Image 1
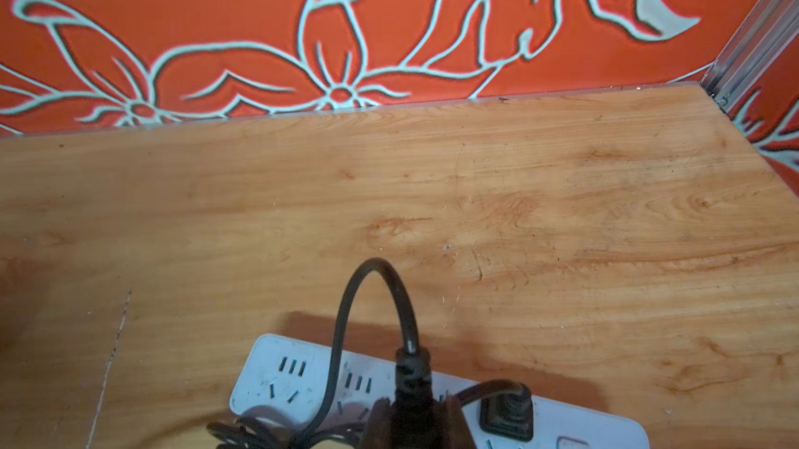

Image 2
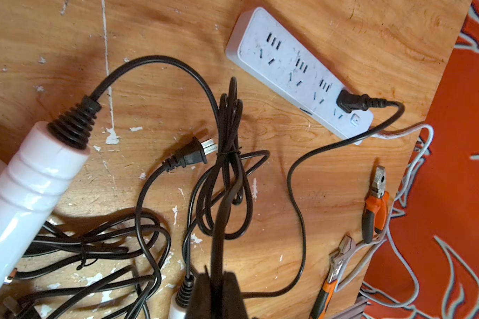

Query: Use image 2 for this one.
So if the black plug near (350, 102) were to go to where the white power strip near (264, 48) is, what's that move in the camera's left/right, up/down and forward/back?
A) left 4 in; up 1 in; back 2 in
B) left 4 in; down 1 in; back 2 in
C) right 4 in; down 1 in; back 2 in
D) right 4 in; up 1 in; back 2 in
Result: A)
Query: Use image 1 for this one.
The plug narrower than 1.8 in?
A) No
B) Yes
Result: B)
